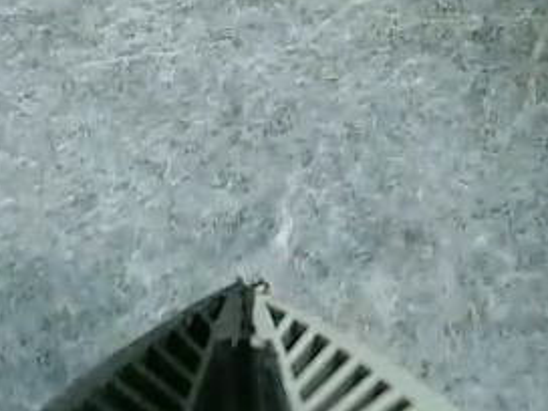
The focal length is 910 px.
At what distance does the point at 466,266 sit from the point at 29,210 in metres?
0.086

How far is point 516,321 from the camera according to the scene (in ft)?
0.568

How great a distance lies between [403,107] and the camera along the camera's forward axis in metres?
0.190

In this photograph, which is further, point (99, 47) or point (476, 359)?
point (99, 47)

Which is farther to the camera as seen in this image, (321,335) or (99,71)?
(99,71)

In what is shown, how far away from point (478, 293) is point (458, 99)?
4.2 centimetres

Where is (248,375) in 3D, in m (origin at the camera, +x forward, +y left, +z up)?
(0.123, 0.003, -0.023)

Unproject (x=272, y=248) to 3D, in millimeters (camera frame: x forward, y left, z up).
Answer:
(178, 0, -8)

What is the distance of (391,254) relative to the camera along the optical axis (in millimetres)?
177

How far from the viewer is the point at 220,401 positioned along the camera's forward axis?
4.76 inches

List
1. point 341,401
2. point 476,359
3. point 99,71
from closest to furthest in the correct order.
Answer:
1. point 341,401
2. point 476,359
3. point 99,71

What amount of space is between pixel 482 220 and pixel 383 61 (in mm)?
41

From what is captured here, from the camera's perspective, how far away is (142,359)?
4.55 inches

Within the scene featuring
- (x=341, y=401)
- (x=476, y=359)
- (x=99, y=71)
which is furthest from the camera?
(x=99, y=71)

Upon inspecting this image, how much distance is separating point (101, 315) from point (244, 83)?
5.6cm

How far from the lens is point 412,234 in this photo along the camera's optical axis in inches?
7.04

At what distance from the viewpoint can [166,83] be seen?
0.191 meters

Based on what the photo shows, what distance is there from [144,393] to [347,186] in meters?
0.082

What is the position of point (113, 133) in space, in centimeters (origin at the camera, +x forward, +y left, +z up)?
(18.6, 3.3, 1.5)

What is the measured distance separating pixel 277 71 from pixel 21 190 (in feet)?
0.189

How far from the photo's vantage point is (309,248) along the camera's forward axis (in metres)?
0.178

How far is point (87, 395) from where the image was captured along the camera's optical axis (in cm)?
10.6

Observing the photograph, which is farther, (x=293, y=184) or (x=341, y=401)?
(x=293, y=184)
